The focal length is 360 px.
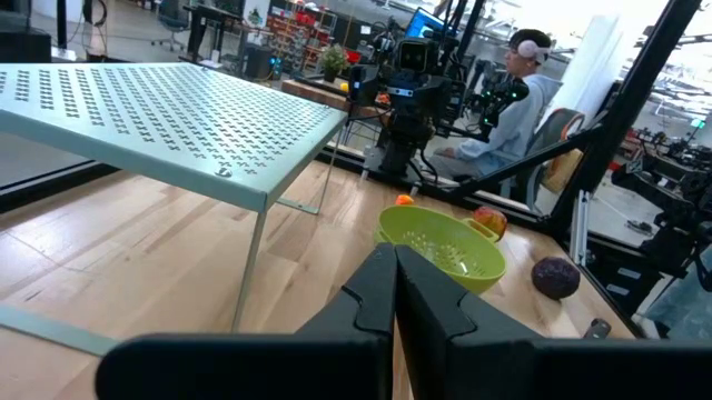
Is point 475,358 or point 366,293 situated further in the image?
point 366,293

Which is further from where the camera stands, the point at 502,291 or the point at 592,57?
the point at 592,57

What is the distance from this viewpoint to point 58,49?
3.255 metres

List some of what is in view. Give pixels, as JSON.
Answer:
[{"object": "person", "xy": [523, 101]}]

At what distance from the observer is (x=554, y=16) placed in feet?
9.723

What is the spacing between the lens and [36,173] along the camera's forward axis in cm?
38.9

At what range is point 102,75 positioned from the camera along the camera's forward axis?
0.983 feet

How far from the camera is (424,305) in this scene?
0.071 metres

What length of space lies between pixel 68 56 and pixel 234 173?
4.268 metres

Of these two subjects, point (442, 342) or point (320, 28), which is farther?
point (320, 28)

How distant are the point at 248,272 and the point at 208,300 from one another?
0.423 ft

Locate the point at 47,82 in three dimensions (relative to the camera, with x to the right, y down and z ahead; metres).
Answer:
(-0.212, -0.082, 0.242)

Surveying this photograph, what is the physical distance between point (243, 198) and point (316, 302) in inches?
7.66

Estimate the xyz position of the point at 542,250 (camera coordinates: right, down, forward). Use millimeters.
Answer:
(342, 87, 668)

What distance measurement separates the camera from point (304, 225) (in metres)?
0.490

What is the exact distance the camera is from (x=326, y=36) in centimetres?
298.2

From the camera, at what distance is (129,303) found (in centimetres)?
28.9

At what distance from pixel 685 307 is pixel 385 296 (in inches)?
122.54
